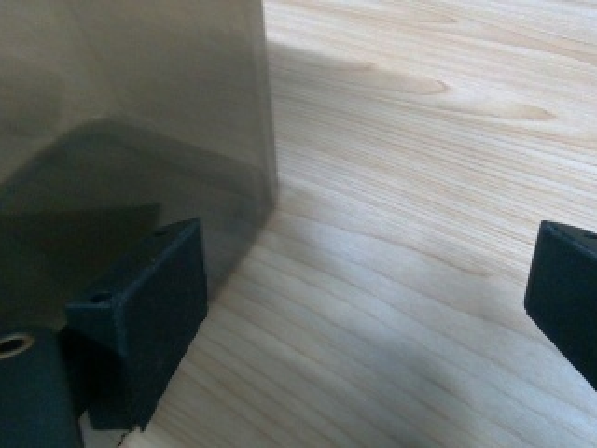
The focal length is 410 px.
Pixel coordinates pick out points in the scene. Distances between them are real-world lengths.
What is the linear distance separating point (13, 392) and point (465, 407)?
0.110 metres

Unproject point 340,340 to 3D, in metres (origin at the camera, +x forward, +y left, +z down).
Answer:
(0.132, -0.014, 0.038)

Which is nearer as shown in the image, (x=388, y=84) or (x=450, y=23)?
(x=388, y=84)

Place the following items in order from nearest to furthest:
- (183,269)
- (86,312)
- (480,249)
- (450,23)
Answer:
(86,312) → (183,269) → (480,249) → (450,23)

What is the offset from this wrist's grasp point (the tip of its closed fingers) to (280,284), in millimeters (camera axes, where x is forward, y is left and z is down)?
(35, 23, 15)

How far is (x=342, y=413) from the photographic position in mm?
119

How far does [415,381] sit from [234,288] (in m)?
0.069

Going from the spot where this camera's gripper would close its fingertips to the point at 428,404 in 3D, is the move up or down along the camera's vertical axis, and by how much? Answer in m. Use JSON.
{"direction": "down", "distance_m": 0.047}

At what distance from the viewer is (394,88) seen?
20.3 cm

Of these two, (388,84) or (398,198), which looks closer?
(398,198)

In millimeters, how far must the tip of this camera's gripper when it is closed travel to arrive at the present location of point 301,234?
49

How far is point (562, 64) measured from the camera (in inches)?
7.84

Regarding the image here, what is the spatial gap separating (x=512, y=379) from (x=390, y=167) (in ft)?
0.306

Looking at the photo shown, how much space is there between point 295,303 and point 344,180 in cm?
5.9

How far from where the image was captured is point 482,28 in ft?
0.739

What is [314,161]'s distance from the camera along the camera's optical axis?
7.08 inches

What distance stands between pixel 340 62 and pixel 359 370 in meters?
0.165

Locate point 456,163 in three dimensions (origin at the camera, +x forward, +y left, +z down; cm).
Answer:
(16.9, -6.8, -2.6)

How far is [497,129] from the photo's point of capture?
0.584 ft

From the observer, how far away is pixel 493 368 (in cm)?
12.0

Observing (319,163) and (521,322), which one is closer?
(521,322)

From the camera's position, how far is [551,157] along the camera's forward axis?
0.165 metres

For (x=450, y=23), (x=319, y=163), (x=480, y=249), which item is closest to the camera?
(x=480, y=249)

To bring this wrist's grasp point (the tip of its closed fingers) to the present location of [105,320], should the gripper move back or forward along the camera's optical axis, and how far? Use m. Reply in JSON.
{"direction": "back", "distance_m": 0.048}

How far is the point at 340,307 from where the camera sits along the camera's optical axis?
139 mm

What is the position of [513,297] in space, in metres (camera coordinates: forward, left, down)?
(0.132, -0.073, 0.025)

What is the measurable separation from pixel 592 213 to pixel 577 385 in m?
0.068
